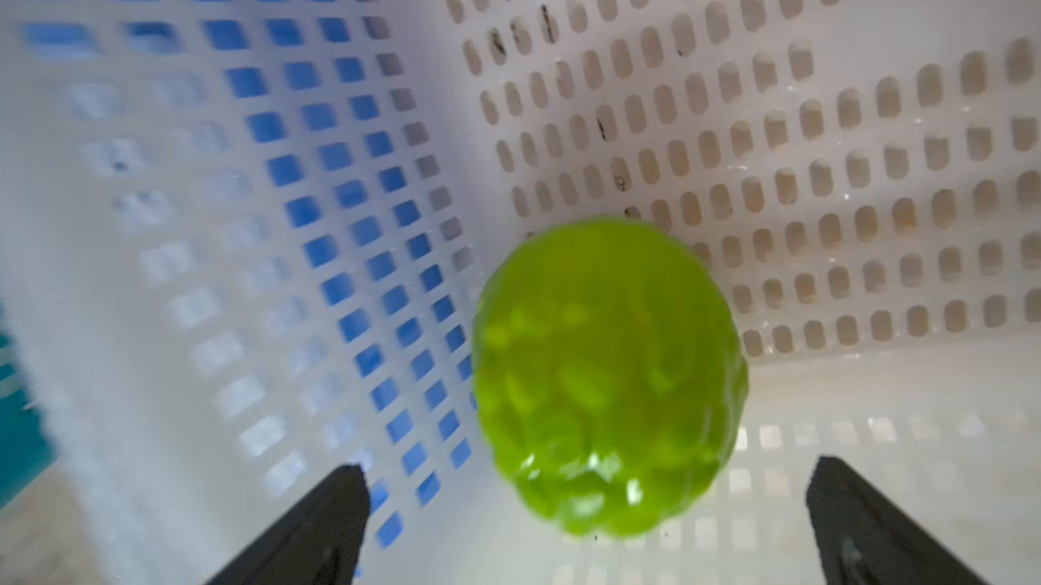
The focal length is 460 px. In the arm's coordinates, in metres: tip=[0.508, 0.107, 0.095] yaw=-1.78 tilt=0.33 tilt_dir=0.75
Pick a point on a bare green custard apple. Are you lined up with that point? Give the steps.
Bare green custard apple: at (604, 378)
Spot straight below the gripper: (590, 471)
Gap right in the image ≈ 0.002 m
Gap up in the image ≈ 0.020 m
Image right, in the arm's axes = (cos(yaw), sin(yaw)) = (cos(-1.78), sin(-1.78)) = (-0.208, -0.978)
Image up, in the arm's axes = (-sin(yaw), cos(yaw)) = (0.978, -0.208)
Move = gap right × image right + gap up × image up = 0.002 × (-0.208, -0.978) + 0.020 × (0.978, -0.208) = (0.019, -0.006) m
Goal = tip + move = (0.508, 0.107) + (0.019, -0.006) = (0.527, 0.101) m
Distance to move = √(0.019² + (-0.006)²) = 0.01992 m
Lined up (within 0.02 m)? 0.01992 < 0.02, so yes
